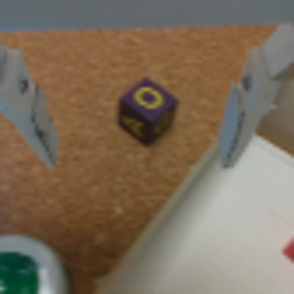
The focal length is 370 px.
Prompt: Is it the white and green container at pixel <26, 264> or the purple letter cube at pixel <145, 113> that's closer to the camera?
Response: white and green container

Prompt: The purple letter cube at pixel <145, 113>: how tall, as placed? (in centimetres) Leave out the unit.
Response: 3.6

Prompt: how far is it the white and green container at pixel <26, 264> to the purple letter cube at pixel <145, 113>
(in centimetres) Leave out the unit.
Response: 13.8

